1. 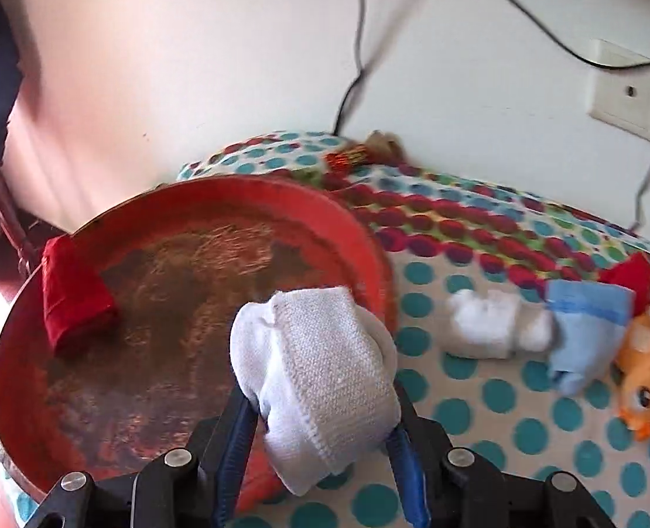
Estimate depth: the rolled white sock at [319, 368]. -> 8.8 cm.
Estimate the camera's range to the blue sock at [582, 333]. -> 16.9 cm.
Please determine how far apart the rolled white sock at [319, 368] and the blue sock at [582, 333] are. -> 17.3 cm.
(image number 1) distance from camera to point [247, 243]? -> 32.1 cm.
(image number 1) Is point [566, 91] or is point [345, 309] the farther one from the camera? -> Point [566, 91].
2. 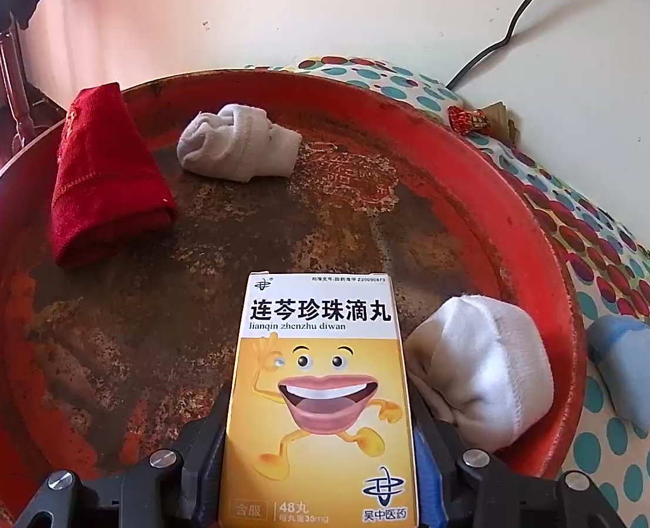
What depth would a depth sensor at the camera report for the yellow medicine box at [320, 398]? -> 9.4 cm.
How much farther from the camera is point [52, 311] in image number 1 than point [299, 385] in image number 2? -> 12.4 cm.
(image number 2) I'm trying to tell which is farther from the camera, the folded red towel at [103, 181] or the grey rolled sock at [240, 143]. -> The grey rolled sock.
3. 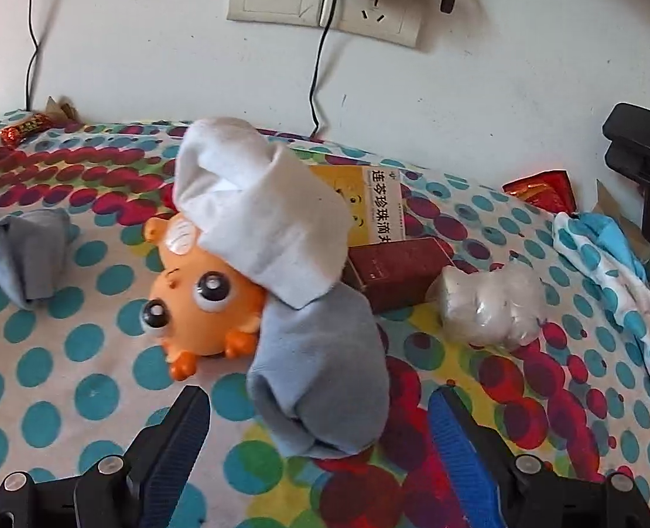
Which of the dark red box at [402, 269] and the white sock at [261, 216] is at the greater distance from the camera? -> The dark red box.
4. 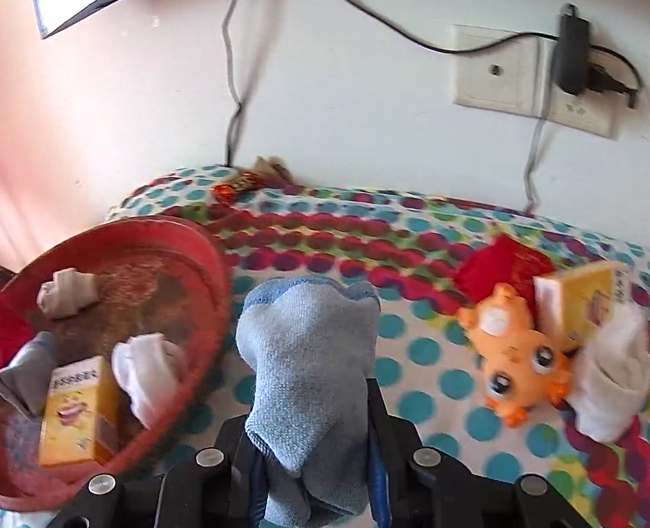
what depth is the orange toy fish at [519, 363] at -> 17.9 cm.
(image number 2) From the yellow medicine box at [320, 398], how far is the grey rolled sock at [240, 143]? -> 15.1 cm.
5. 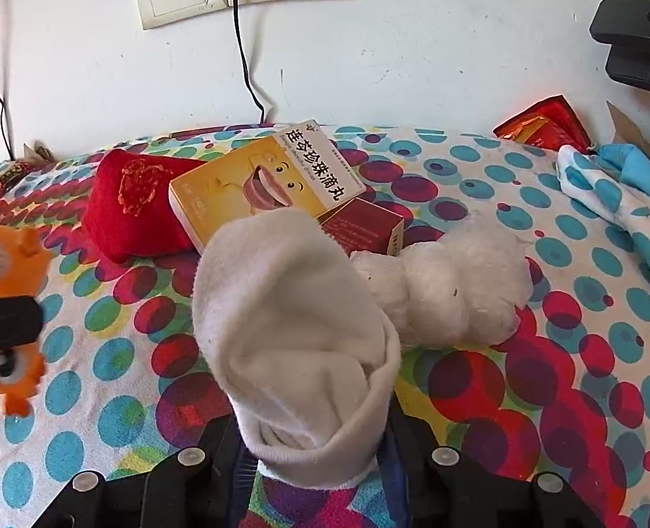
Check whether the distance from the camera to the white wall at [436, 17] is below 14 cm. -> No.
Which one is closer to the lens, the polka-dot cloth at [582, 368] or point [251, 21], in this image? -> The polka-dot cloth at [582, 368].
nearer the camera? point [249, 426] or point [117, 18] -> Point [249, 426].
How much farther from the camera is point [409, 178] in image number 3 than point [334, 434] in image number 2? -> 23.4 cm.
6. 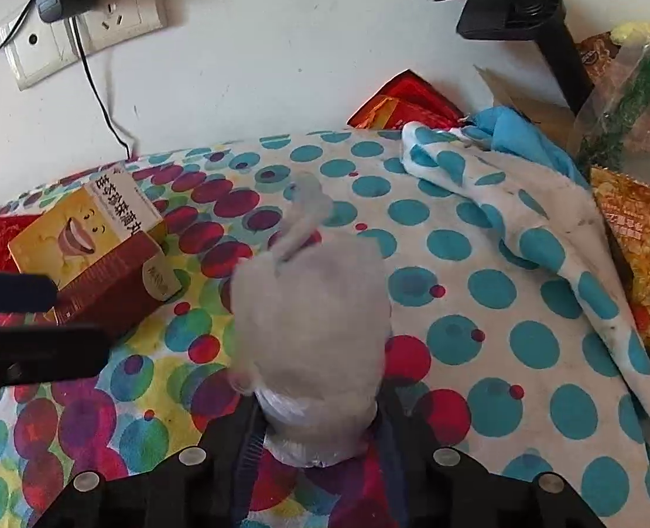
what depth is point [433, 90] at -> 24.9 cm.
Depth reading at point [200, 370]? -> 14.0 cm.
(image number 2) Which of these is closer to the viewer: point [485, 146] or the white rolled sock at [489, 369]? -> The white rolled sock at [489, 369].
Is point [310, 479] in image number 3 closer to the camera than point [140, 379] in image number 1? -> Yes.
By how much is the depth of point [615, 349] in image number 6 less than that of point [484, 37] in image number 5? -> 10.6 cm.
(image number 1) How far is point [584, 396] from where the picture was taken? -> 18.2 cm.
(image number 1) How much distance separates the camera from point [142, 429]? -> 18.7 cm.
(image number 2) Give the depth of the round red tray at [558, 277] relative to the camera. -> 16.0 cm.
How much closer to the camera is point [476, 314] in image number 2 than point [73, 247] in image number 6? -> 3.6 cm.
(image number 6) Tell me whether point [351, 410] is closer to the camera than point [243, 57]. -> Yes.
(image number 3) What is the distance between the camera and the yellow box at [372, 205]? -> 20.5 cm.
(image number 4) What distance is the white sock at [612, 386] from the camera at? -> 14.5 cm.
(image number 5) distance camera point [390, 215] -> 15.7 cm.
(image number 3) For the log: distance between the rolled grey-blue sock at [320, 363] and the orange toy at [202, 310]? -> 5.4 cm.
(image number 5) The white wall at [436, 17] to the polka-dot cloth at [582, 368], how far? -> 25.4 cm.
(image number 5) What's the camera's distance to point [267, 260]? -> 7.2 cm.
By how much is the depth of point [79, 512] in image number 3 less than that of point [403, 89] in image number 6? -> 20.4 cm.
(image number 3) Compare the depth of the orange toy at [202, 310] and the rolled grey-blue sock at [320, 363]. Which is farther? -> The orange toy.
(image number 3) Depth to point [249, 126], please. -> 13.7 cm.
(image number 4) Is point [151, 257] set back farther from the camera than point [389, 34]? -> Yes.
